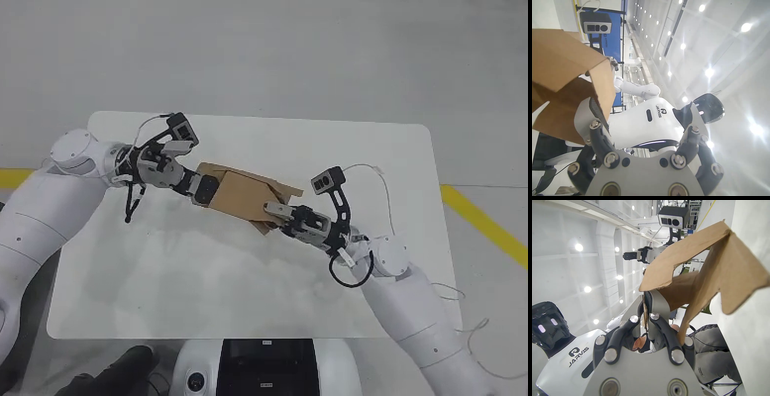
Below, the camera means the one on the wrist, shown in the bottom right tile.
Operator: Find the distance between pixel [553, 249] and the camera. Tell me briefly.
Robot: Approximately 3.05 m.
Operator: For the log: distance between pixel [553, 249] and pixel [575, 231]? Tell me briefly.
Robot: Close to 1.13 m.
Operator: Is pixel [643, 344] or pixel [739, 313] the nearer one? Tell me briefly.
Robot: I'd say pixel [739, 313].
